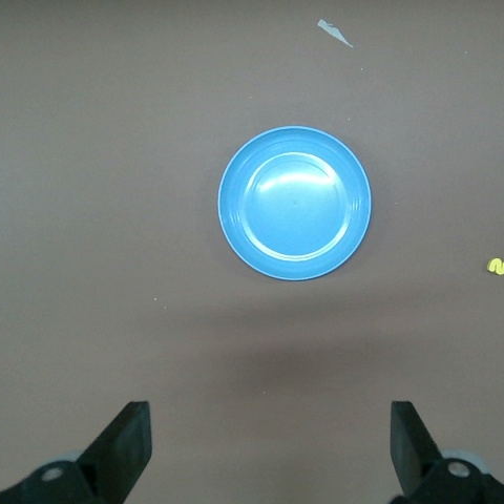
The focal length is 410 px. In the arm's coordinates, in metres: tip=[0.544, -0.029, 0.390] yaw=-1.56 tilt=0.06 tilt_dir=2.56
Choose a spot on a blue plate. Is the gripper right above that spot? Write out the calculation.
Blue plate: pixel (295, 193)
Spot straight below the gripper: (298, 264)
Gap right in the picture ≈ -0.003 m
Gap up in the picture ≈ 0.094 m
Picture right, in the arm's axes = (cos(yaw), sin(yaw)) = (cos(-1.56), sin(-1.56)) = (0.011, -1.000)
Picture up, in the arm's axes = (-sin(yaw), cos(yaw)) = (1.000, 0.011)
Move = gap right × picture right + gap up × picture up = -0.003 × (0.011, -1.000) + 0.094 × (1.000, 0.011) = (0.094, 0.004) m
Goal = tip + move = (0.544, -0.029) + (0.094, 0.004) = (0.638, -0.025) m
Length of the move = √(0.094² + 0.004²) = 0.094 m
Lined up (within 0.02 m)? 0.094 ≥ 0.02, so no
